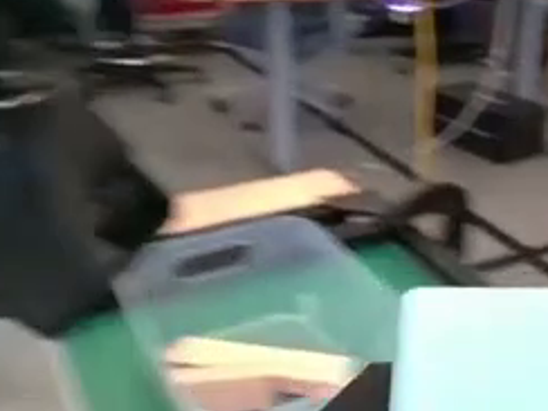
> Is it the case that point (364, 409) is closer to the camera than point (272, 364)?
yes
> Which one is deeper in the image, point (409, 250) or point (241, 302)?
point (409, 250)
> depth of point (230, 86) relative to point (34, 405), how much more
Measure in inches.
about 132.3 inches
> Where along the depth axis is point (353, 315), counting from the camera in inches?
about 19.4 inches
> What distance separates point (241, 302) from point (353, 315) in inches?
about 3.8 inches
